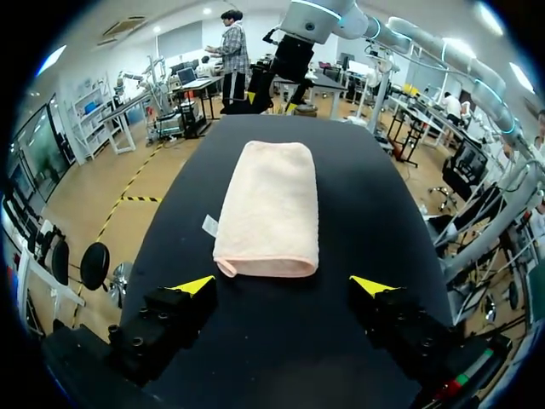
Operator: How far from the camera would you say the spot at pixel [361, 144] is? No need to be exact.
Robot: 59 cm
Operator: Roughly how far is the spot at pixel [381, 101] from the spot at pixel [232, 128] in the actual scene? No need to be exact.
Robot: 208 cm
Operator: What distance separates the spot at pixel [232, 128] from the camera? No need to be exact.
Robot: 62 cm
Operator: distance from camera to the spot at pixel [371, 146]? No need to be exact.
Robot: 59 cm
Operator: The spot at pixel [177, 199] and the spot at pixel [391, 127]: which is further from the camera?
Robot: the spot at pixel [391, 127]
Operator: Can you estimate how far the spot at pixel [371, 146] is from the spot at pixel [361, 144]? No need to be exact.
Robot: 4 cm
